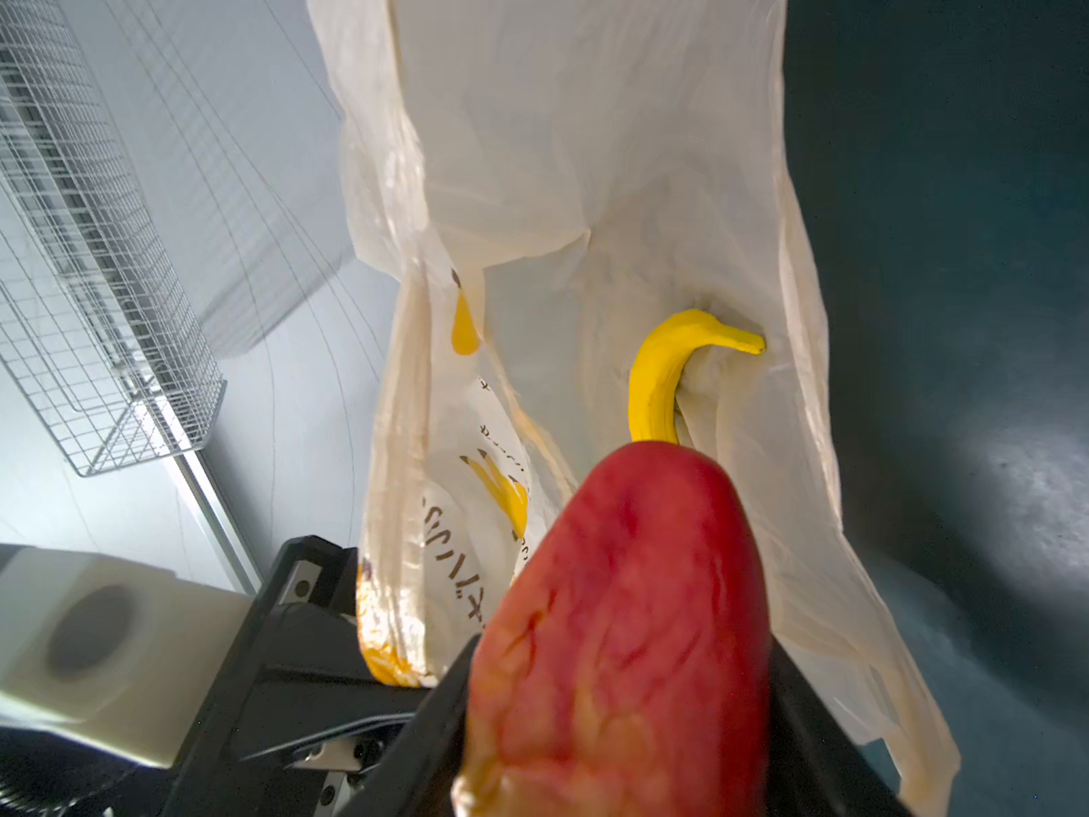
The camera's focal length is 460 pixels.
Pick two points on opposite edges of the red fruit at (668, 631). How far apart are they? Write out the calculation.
True span ≈ 4.5 cm
Opposite edges: (486, 627), (769, 634)
Span in pixels = sqrt((769 - 486)^2 + (634 - 627)^2) = 283 px
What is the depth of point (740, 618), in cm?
7.0
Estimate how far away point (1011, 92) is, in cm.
13.9
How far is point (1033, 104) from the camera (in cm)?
13.5
